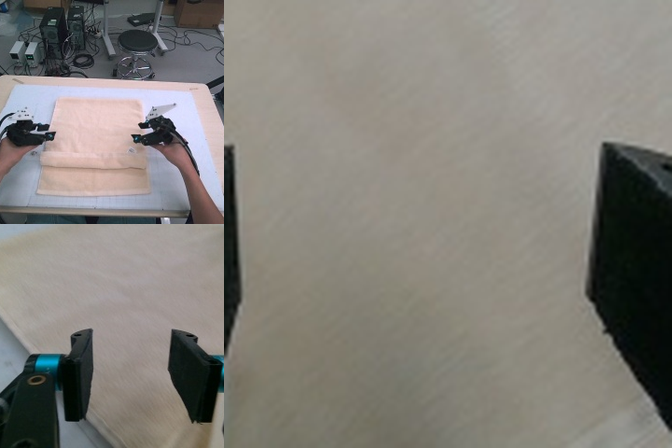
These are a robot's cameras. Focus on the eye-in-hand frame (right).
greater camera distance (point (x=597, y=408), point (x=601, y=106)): Point (x=601, y=106)
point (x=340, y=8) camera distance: 211 millimeters
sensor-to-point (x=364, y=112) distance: 197 millimeters
